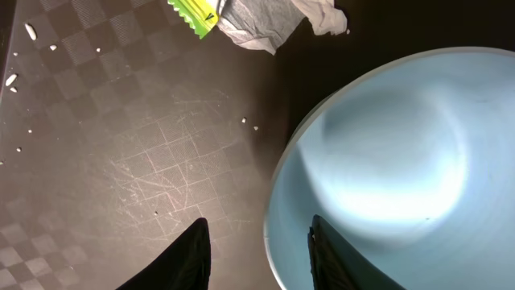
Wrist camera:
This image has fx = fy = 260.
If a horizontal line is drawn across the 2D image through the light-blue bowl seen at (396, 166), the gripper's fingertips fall below it.
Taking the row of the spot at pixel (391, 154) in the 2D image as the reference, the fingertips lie below it.
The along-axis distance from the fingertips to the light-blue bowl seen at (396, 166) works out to 0.051 metres.
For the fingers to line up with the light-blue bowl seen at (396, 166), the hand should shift 0.076 metres to the right.
